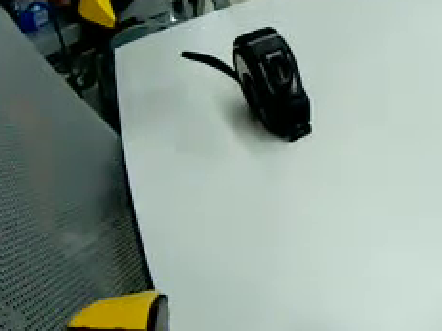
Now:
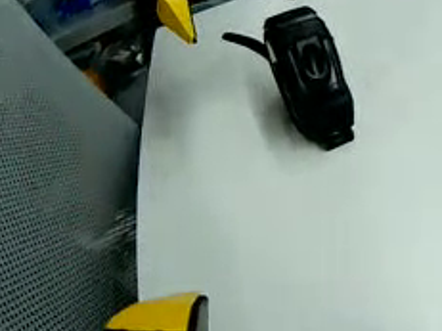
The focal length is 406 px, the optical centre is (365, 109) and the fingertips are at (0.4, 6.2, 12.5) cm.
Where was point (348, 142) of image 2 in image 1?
[307, 135]
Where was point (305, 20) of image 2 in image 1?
[270, 38]
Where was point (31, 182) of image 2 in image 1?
[33, 184]
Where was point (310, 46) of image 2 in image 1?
[277, 58]
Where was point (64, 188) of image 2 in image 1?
[62, 189]
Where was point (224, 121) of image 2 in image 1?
[194, 125]
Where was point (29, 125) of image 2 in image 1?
[27, 133]
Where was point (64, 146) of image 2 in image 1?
[57, 152]
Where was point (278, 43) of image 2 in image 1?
[249, 56]
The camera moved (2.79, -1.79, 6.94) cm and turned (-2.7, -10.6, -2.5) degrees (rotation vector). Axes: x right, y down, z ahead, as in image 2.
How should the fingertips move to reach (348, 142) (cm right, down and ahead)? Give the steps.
Match in image 1: (307, 135)
Lens distortion: small
Corrected for the turn = (307, 135) rotated by (2.7, 10.6, 2.5) degrees = (382, 115)
Disparity in x = 382 − 348 = 34 px
Pixels from centre = 382 − 365 = 17 px
Depth = (focal length × move right − pixels from centre × move ahead) ÷ disparity = (406 × 2.79 − 17 × 6.94) ÷ 34 = (1132.74 − 117.98) ÷ 34 = 1014.76 ÷ 34 = 29.8 cm
Right of the camera = (x − centre x) × depth ÷ focal length = (348 − 365) × 29.8 ÷ 406 = -1.2 cm
Down from the camera = (y − centre y) × depth ÷ focal length = (142 − 109) × 29.8 ÷ 406 = 2.4 cm
Offset = (right, down, depth) − fingertips = (-1.2, 2.4, 29.8) − (0.4, 6.2, 12.5) = (-1.6, -3.8, 17.3) cm
Between the fingers? no
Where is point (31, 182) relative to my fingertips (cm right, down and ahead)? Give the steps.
Match in image 1: (33, 184)
Lens distortion: too large to triangulate
Estimated depth ≈ 19.6 cm
Right of the camera ≈ -21.9 cm
Down from the camera ≈ 4.8 cm
Offset = (right, down, depth) − fingertips = (-21.9, 4.8, 19.6) − (0.4, 6.2, 12.5) = (-22.3, -1.4, 7.1) cm
Between the fingers? no
